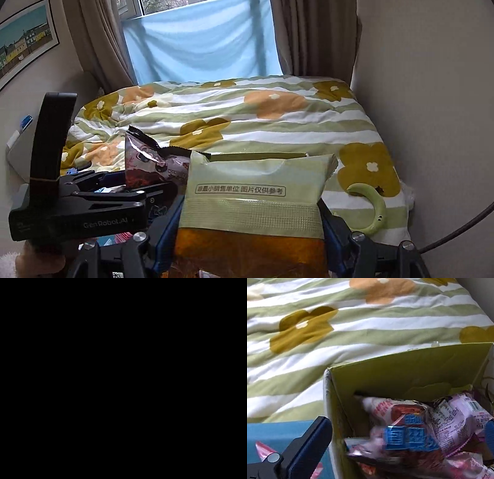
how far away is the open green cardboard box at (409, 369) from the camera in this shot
24.4 centimeters
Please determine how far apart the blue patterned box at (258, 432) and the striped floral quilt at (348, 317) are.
52.5 centimeters
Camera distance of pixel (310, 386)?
53.8 centimeters
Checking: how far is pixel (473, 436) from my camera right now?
20.7 centimeters
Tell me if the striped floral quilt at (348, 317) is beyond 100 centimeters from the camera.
No
